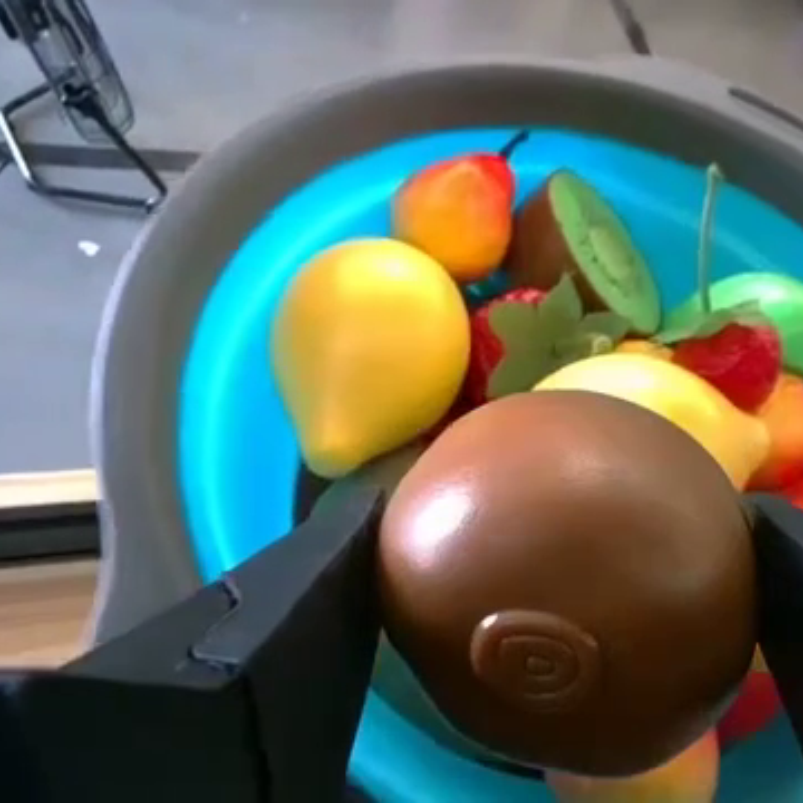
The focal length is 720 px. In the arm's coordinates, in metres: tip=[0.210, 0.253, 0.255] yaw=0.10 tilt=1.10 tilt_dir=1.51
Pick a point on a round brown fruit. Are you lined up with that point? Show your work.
Round brown fruit: pixel (567, 578)
Where the gripper would land if it went straight down: (559, 532)
Offset right in the image ≈ -0.008 m
Offset up in the image ≈ -0.018 m
Image right, in the arm's axes = (cos(yaw), sin(yaw)) = (cos(0.10), sin(0.10)) = (0.995, 0.100)
Image up, in the arm's axes = (-sin(yaw), cos(yaw)) = (-0.100, 0.995)
Move = offset right × image right + offset up × image up = -0.008 × (0.995, 0.100) + (-0.018) × (-0.100, 0.995) = (-0.006, -0.019) m
Goal = tip + move = (0.210, 0.253) + (-0.006, -0.019) = (0.204, 0.234) m
Distance to move = √((-0.006)² + (-0.019)²) = 0.01992 m
Lined up (within 0.02 m)? 0.01992 < 0.02, so yes
